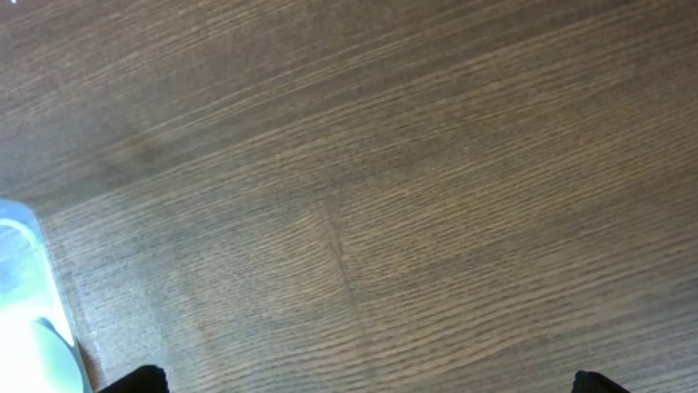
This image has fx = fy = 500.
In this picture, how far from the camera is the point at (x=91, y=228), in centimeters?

28.1

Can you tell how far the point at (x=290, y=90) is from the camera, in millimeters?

267

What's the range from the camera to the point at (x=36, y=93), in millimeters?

294

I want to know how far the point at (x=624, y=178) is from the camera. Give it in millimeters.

233

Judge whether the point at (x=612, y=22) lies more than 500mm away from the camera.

No.

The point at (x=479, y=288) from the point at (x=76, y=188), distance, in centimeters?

22.6

